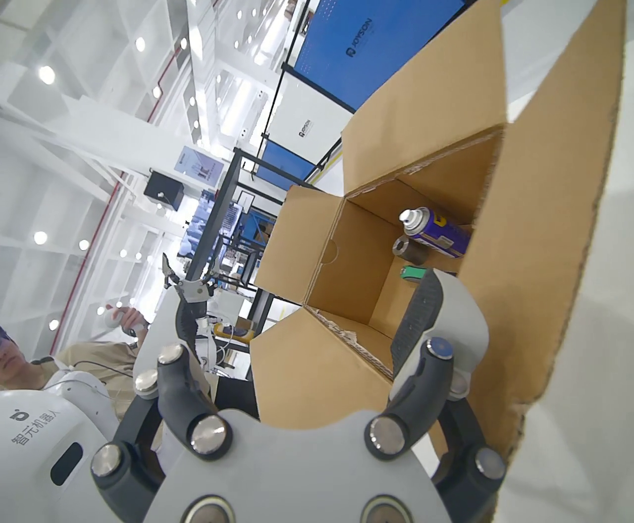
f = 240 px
**Question:** Give me the range from the camera to the can seen at column 436, row 231. Measure in feet. A rough figure will do. Format: JSON
**Answer:** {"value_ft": 1}

**Question:** What's the as-the-crow-flies distance from the can seen at column 436, row 231 to the point at column 52, row 202 (feet)? A rough figure will do. Format: JSON
**Answer:** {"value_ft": 18}

**Question:** Between the point at column 92, row 322 and the point at column 220, row 93, what's the distance (feet)? A rough figure will do. Format: JSON
**Answer:** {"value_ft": 18}

**Question:** Determine the distance from the point at column 524, row 194 to the point at column 81, row 207. Measure in feet. A rough figure will do. Format: JSON
**Answer:** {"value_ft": 19}

**Question:** What is the distance between the point at column 185, row 363 and the point at column 114, row 114, measured point to point (feet)? A rough figure will do. Format: JSON
**Answer:** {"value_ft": 16}

